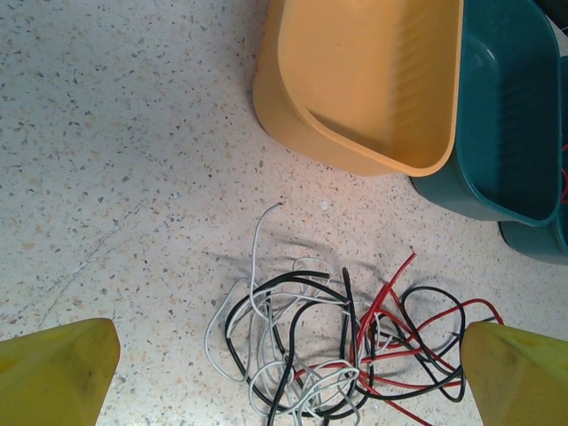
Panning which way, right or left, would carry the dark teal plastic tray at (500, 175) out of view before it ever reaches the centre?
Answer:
left
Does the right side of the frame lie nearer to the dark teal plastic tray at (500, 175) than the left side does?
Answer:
yes
